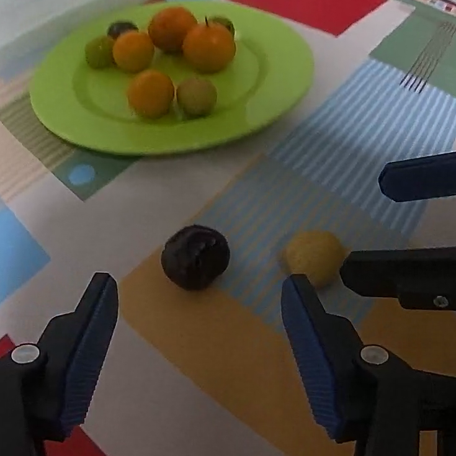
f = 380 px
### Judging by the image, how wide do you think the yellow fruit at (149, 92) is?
About 1.2 in across.

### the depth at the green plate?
It's 10.2 in away.

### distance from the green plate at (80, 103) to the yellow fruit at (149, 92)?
The distance is about 2.3 in.

